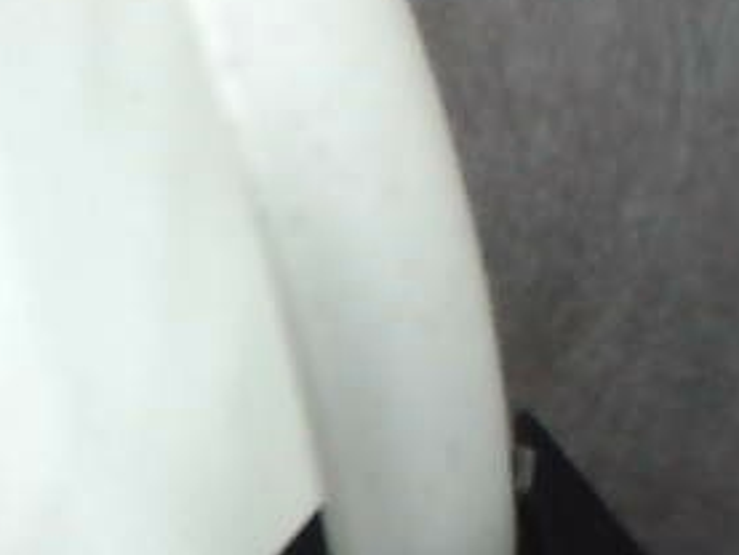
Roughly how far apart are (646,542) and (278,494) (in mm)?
55

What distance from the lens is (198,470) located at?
0.195 metres

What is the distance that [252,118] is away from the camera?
0.236 ft

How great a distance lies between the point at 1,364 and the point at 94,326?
2.8cm

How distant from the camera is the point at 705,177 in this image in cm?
18.0

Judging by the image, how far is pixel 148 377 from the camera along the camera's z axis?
203mm

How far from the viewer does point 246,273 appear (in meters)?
0.177

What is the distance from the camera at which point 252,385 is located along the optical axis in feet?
0.596

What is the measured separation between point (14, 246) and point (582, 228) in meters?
0.104

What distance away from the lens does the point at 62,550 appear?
22.1 cm

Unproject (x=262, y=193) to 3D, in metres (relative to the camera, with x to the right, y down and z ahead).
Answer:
(-0.006, -0.005, 0.072)

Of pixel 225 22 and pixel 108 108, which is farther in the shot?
pixel 108 108

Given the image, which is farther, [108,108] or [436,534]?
[108,108]

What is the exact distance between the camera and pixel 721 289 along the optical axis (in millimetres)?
178

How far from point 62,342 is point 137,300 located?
25mm

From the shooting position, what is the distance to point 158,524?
0.204m

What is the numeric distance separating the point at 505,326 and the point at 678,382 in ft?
0.098

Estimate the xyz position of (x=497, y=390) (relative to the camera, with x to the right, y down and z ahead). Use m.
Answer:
(0.009, 0.008, 0.084)

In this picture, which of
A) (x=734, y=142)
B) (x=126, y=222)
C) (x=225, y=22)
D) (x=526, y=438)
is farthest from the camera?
(x=126, y=222)

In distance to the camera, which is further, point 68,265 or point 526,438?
point 68,265

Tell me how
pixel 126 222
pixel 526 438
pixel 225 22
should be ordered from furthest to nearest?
pixel 126 222 → pixel 526 438 → pixel 225 22

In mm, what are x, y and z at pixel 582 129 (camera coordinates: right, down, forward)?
(34, -24, 190)
